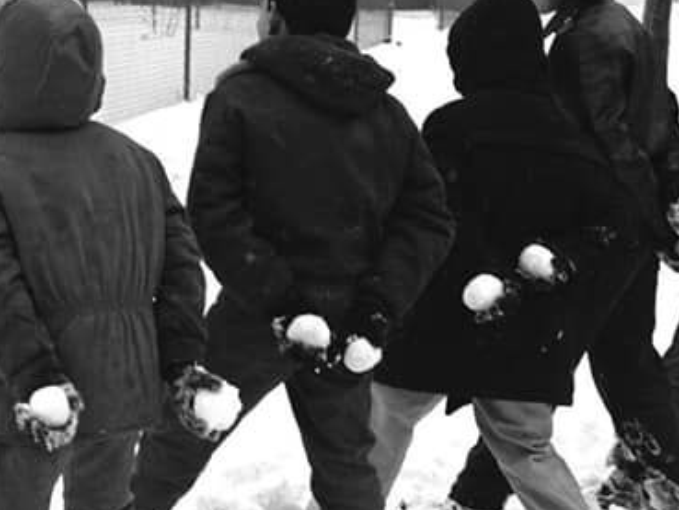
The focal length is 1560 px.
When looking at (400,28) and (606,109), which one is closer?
(606,109)

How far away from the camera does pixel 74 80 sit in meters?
3.00

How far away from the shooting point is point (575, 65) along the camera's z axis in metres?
4.04

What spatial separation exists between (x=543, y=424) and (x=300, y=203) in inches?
35.7

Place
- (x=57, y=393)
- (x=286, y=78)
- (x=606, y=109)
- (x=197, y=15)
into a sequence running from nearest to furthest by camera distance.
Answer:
(x=57, y=393), (x=286, y=78), (x=606, y=109), (x=197, y=15)

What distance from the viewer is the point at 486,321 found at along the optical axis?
3.77 meters

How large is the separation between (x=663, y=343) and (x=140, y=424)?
12.9 ft

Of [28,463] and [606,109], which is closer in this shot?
[28,463]

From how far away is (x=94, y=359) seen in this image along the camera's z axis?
117 inches

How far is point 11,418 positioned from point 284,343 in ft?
2.20

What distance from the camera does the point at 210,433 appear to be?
123 inches

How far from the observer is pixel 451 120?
3.82 metres

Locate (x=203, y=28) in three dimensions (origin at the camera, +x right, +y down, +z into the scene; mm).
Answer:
(-1331, -2213, 15149)

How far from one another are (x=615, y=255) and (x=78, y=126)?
149 cm

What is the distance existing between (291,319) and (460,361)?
61 centimetres

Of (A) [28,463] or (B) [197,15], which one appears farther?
(B) [197,15]

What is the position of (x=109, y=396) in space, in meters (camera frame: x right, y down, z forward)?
(-0.44, 0.27, 3.00)

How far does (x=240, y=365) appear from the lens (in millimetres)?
3498

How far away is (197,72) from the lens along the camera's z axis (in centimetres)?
1423

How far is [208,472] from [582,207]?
57.1 inches

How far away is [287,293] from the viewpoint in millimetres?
3361

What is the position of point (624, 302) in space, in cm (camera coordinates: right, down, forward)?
(78, 13, 430)

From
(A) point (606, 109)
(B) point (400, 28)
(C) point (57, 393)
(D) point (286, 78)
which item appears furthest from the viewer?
(B) point (400, 28)
